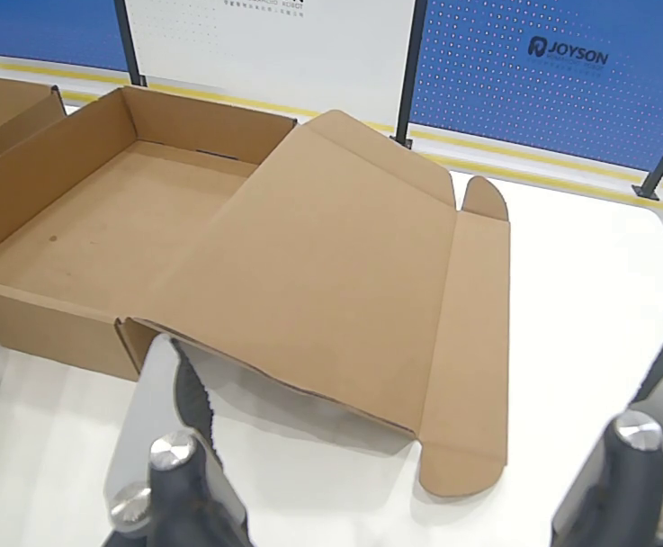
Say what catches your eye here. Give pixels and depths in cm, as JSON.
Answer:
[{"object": "bare table", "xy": [599, 291], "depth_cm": 41.6}]

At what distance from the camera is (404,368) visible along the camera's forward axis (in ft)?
1.071

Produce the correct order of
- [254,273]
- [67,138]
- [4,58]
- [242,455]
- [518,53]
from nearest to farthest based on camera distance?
[242,455], [254,273], [67,138], [518,53], [4,58]

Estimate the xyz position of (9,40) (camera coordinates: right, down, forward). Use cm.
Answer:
(-178.8, -129.8, 269.5)

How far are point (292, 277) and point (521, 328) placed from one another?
0.211 metres

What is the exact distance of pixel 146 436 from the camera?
0.303 feet

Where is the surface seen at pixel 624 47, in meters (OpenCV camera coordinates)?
(1.379, -1.091, 1.901)

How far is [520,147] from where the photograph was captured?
93.39 inches

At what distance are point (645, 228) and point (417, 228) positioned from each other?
32.3 cm

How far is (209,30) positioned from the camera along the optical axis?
7.900ft

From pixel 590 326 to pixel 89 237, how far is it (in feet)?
1.598

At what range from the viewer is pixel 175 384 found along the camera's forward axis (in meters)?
0.102

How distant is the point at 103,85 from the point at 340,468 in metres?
2.940

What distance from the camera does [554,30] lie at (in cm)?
195.8

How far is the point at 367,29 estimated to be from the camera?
2212mm

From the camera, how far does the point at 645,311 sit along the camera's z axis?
0.397 m

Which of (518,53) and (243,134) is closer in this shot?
(243,134)

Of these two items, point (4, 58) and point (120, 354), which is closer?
point (120, 354)
